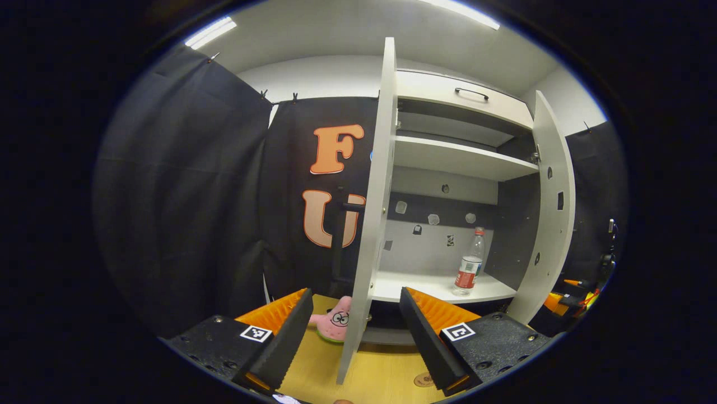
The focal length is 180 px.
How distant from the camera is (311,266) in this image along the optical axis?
0.904 metres

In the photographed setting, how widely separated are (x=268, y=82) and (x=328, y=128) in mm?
940

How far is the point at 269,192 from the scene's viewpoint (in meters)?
0.937

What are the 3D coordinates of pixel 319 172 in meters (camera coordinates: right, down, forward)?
(-0.202, -0.187, 0.906)

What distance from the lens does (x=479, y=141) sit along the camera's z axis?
0.614m

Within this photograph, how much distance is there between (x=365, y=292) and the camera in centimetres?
16.5

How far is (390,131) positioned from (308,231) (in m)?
0.829

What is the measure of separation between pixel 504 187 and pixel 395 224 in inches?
20.03

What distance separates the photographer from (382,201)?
167mm

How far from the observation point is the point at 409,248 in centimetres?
66.9

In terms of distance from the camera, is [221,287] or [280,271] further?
[280,271]

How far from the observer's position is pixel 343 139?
894 mm

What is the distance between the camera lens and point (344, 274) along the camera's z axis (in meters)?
0.847

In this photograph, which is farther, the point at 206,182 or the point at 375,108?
the point at 375,108

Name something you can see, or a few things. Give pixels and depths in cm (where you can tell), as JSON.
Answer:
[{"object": "bottle", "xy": [469, 264], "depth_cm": 39.0}, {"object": "pink star toy", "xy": [335, 322]}, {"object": "wooden table", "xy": [381, 376]}]

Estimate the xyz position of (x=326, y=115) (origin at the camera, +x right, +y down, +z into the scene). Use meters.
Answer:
(-0.184, -0.586, 0.922)

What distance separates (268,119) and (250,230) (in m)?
0.809
